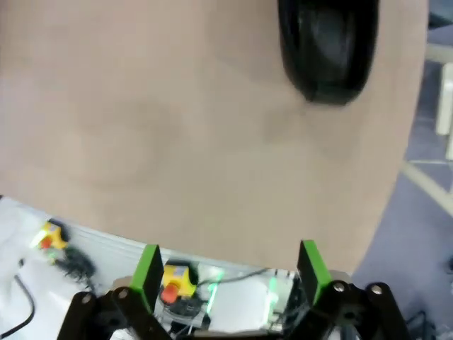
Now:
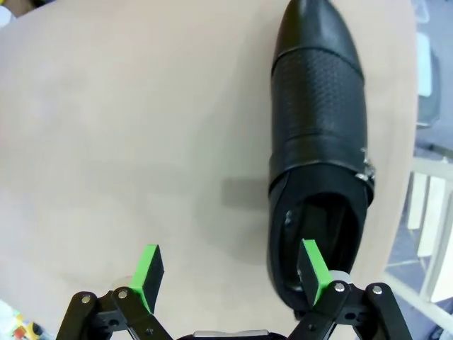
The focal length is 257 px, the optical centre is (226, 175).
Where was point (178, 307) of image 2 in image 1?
[192, 148]
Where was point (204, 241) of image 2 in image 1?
[215, 61]
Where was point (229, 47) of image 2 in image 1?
out of view
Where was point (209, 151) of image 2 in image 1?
out of view
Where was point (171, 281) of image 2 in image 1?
[183, 115]
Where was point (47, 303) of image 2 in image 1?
[64, 184]
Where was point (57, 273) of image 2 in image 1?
[71, 140]
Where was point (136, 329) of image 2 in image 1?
on the gripper
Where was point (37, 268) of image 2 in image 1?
[52, 145]
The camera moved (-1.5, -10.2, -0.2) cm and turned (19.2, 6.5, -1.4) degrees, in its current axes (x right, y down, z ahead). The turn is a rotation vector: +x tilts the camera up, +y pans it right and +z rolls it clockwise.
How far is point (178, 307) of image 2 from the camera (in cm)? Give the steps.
Same point in image 1: (192, 148)
Lens distortion: too large to triangulate
Estimated depth ~ 29.6 cm
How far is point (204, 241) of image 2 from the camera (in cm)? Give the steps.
Same point in image 1: (215, 61)
Lens distortion: too large to triangulate
Estimated depth ~ 27.0 cm
